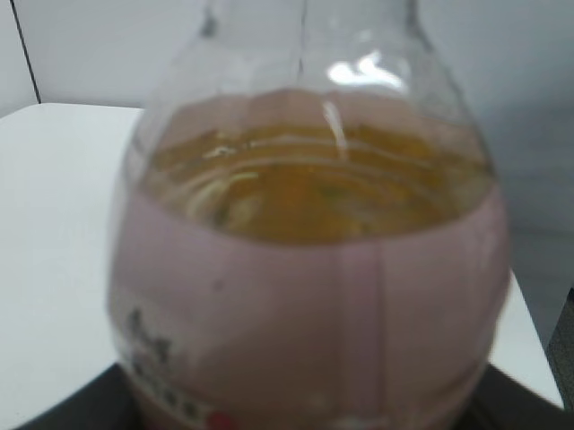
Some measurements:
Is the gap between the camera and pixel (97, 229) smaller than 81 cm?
Yes.

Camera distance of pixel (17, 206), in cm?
35.3 cm from the camera.

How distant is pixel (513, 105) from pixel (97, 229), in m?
Estimated: 0.390 m.

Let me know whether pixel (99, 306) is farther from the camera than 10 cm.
Yes.

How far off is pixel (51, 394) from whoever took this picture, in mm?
Pixel (51, 394) sits about 207 mm away.

